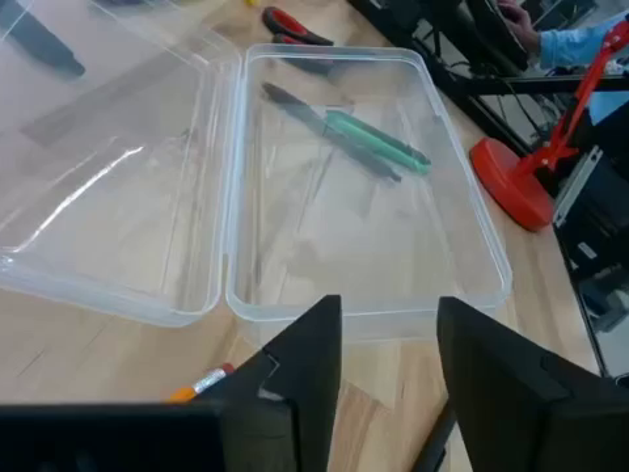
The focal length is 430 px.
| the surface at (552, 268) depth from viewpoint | 51.6cm |
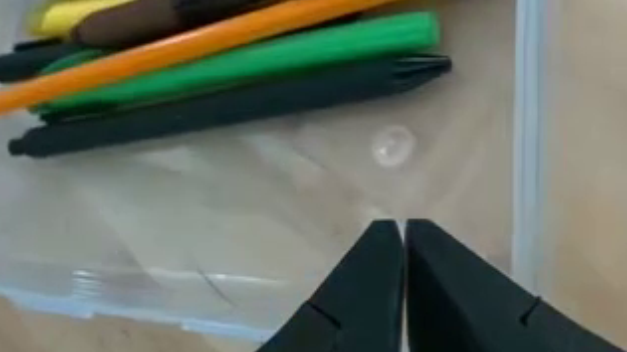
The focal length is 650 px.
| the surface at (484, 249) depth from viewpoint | 14.4cm |
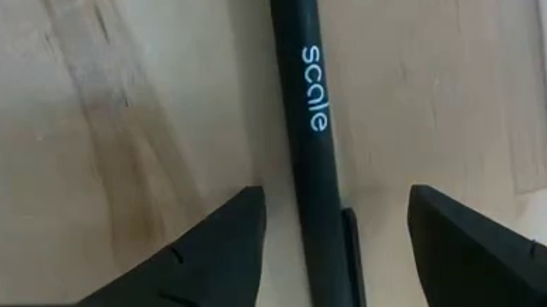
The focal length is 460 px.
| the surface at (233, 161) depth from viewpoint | 10.1cm |
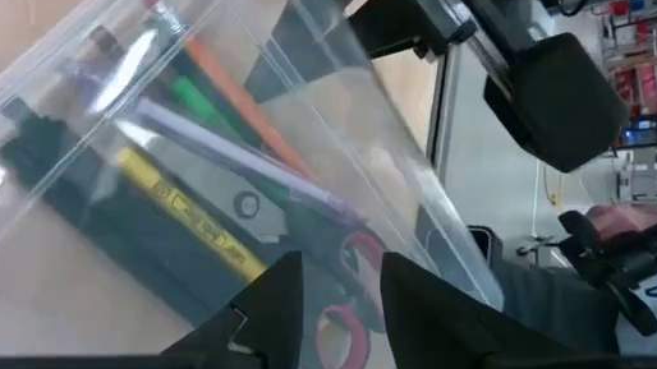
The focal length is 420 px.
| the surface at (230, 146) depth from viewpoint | 18.1cm |
